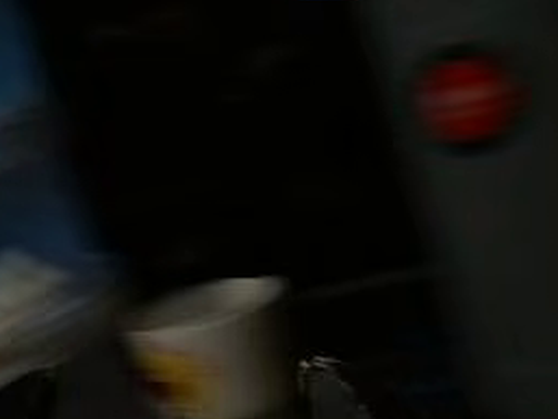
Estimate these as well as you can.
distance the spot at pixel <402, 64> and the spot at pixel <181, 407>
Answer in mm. Somewhere around 210 mm.
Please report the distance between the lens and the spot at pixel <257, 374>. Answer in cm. Around 47.1 cm.
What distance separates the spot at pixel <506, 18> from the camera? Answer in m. 0.385 m.
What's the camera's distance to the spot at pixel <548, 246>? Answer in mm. 405 mm or so.
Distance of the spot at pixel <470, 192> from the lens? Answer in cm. Estimated at 41.4 cm.
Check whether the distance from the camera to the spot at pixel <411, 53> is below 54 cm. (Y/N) Y
